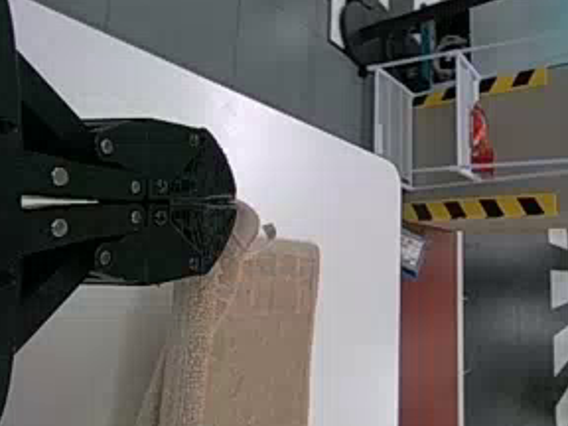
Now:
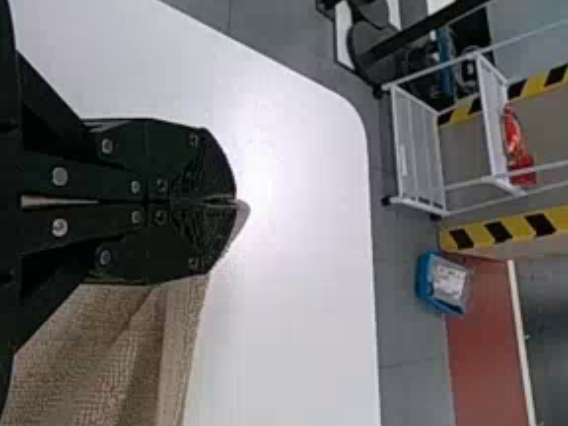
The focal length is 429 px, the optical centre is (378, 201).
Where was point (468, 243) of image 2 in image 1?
[427, 216]
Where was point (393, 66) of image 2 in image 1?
[379, 46]
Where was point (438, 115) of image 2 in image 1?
[414, 96]
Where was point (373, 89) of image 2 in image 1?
[359, 69]
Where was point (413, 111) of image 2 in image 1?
[392, 94]
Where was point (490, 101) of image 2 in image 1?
[463, 97]
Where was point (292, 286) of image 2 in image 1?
[363, 292]
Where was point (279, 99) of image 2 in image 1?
[359, 174]
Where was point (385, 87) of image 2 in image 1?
[370, 68]
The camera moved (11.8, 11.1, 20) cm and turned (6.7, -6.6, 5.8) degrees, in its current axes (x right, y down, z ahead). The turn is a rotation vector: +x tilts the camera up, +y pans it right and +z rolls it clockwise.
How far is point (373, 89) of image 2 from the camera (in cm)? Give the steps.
In image 1: (359, 69)
Lens distortion: small
Corrected for the turn = (359, 69) rotated by (-6.7, 6.6, -5.8) degrees = (398, 122)
Shift in y = 122 - 89 = 33 px
Pixels from centre = 122 - 201 = -79 px
Depth = (focal length * move down - pixels from centre * move ahead) / shift = (429 * 11.1 - (-79) * 20) / 33 = (4761.9 - (-1580)) / 33 = 6341.9 / 33 = 192.2 cm
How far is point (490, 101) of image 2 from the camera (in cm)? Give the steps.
In image 1: (463, 97)
Lens distortion: small
Corrected for the turn = (463, 97) rotated by (-6.7, 6.6, -5.8) degrees = (505, 136)
Shift in y = 136 - 101 = 35 px
Pixels from centre = 136 - 201 = -65 px
Depth = (focal length * move down - pixels from centre * move ahead) / shift = (429 * 11.1 - (-65) * 20) / 35 = (4761.9 - (-1300)) / 35 = 6061.9 / 35 = 173.2 cm
